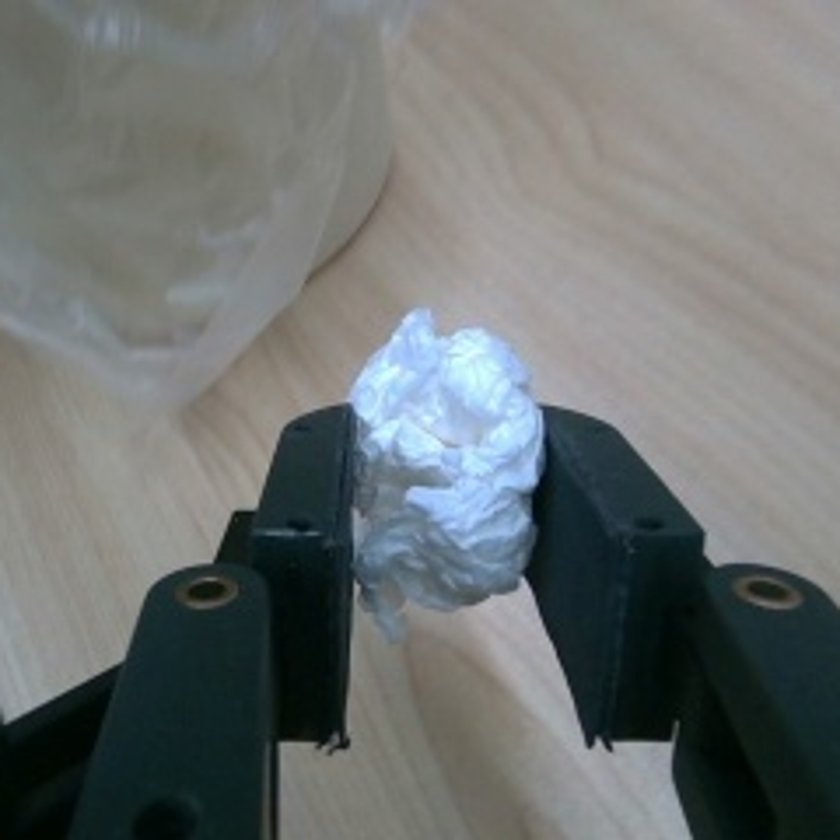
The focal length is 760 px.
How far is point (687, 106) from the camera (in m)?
0.22
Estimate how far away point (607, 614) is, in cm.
7.6
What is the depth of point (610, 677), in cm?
7.7
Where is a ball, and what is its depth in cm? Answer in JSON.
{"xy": [446, 474], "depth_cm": 9.3}
